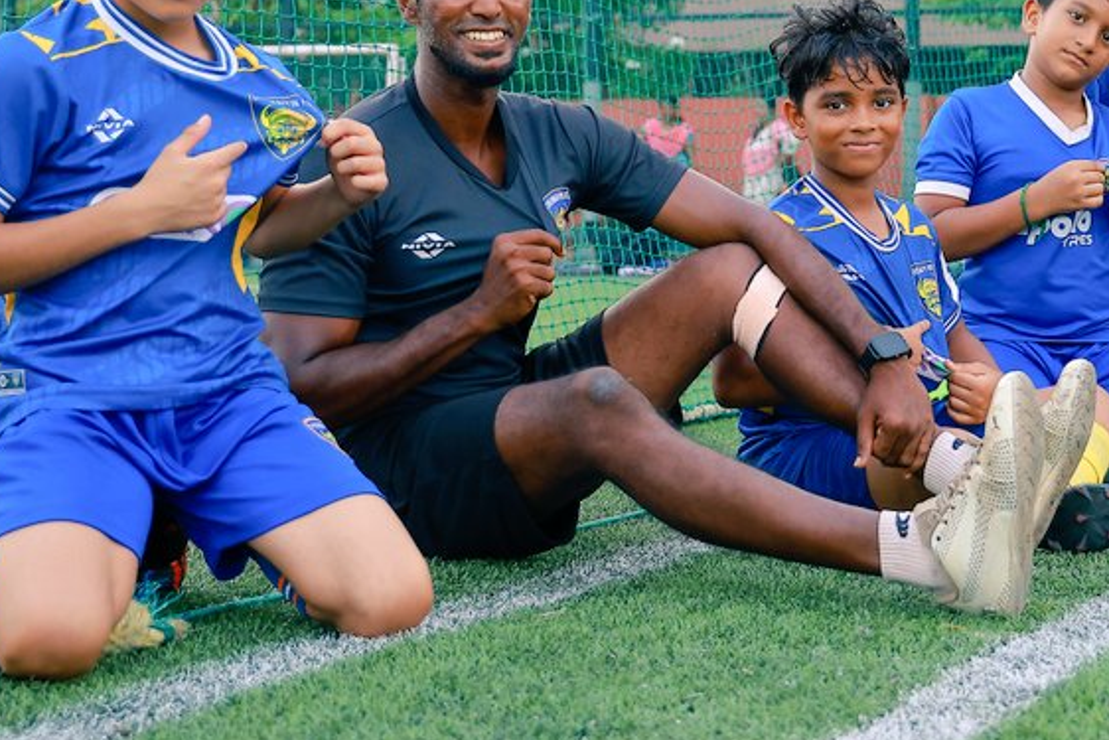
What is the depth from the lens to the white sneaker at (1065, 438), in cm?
295.3
